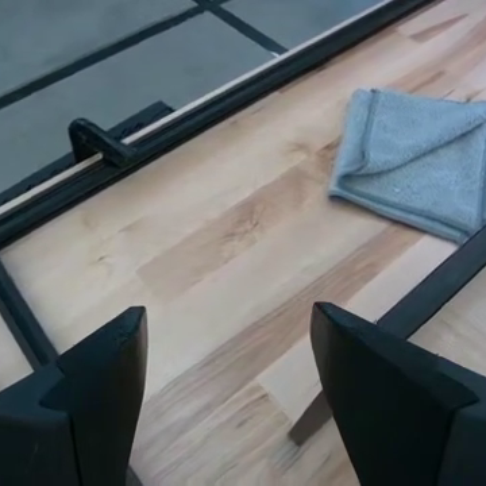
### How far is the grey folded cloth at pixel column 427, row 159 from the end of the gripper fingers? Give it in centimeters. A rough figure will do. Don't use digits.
forty centimetres

